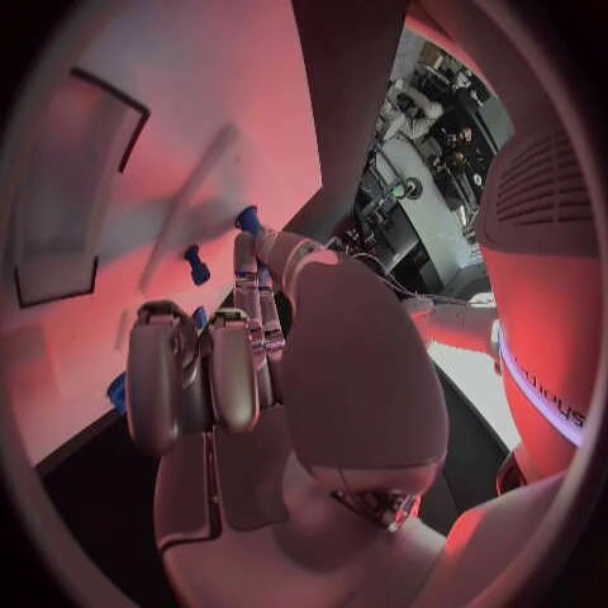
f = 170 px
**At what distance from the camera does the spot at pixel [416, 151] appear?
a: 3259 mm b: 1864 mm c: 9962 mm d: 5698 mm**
b

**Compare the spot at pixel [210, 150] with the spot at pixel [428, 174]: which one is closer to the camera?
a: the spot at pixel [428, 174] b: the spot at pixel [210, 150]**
b

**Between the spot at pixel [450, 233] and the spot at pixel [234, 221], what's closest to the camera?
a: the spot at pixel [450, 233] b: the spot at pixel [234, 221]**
b

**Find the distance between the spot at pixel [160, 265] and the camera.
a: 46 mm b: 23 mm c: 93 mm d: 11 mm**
c

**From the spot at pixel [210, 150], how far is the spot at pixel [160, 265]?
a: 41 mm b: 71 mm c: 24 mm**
b

